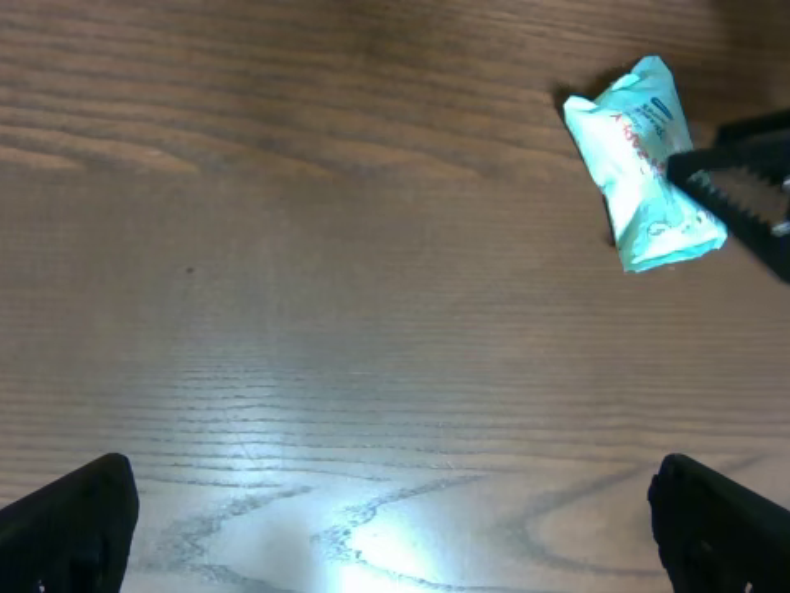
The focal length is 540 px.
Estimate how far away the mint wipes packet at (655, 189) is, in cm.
31.6
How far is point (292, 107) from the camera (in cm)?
30.3
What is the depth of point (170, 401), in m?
0.302
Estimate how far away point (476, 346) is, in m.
0.327
